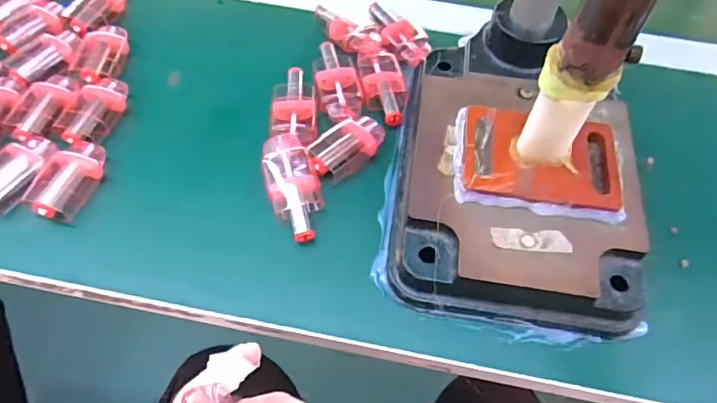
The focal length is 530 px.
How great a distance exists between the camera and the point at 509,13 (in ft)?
1.306

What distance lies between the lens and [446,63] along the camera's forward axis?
41.6 cm

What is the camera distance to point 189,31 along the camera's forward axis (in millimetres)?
468

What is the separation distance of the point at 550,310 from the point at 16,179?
0.364 meters

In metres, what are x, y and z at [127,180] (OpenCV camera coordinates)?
(-0.172, -0.015, 0.392)

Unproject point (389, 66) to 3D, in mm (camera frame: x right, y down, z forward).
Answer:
(26, -111, 436)

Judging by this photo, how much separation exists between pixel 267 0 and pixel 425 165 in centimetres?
26.1

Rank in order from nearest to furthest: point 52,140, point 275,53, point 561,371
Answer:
point 52,140 → point 275,53 → point 561,371

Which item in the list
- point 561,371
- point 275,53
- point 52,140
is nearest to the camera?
point 52,140

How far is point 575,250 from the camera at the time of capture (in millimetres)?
319

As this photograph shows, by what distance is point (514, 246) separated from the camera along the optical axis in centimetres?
32.0

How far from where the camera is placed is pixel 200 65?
0.455 m

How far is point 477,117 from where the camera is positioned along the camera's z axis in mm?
357

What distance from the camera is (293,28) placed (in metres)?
0.493

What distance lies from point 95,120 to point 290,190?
16.4 cm

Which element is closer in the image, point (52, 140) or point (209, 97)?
point (52, 140)

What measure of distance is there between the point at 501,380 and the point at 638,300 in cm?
9.5

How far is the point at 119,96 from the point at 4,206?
0.112 metres

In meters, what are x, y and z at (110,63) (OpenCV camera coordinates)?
(-0.201, -0.112, 0.428)

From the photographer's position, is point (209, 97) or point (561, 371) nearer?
point (209, 97)

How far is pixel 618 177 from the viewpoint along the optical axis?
338 millimetres

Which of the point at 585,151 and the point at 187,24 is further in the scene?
the point at 187,24
